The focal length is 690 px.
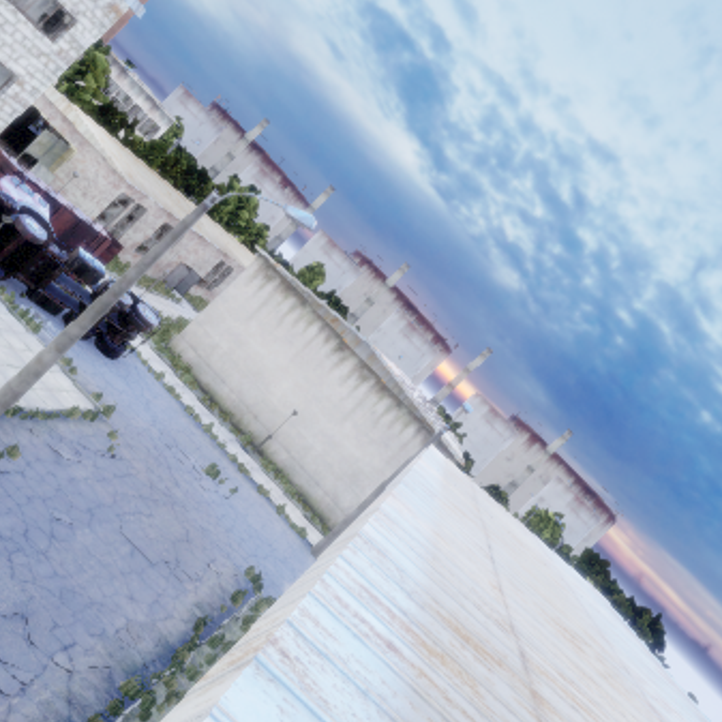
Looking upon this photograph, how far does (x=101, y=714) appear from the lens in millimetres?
13746

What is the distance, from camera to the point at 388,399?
127 ft

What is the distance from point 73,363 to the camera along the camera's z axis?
92.1 feet

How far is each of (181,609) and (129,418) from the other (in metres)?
10.4

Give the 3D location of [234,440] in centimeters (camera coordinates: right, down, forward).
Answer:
(-672, 441, 3764)

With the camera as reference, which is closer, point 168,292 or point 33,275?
point 33,275

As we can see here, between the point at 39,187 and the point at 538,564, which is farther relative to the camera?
the point at 39,187

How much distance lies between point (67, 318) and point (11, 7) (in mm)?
13390

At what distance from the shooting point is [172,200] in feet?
178

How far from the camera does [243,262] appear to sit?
6782cm

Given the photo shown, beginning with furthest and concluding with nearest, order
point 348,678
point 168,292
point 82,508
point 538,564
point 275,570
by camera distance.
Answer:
1. point 168,292
2. point 275,570
3. point 82,508
4. point 538,564
5. point 348,678

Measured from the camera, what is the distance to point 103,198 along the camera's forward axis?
43.2m

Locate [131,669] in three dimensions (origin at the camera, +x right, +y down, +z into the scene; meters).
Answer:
(-5.24, 7.18, 16.00)

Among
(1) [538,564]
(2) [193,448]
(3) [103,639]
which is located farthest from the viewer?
(2) [193,448]

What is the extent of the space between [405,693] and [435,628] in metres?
1.28

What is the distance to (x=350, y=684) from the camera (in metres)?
2.72

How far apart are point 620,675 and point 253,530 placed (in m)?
22.4

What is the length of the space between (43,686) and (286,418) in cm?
2593

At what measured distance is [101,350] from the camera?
31.5 meters

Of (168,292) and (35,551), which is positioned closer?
(35,551)

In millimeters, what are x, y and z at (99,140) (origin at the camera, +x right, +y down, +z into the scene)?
(-16002, -13548, 44080)

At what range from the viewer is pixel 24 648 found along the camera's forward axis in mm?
14007

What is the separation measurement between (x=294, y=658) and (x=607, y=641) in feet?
32.3
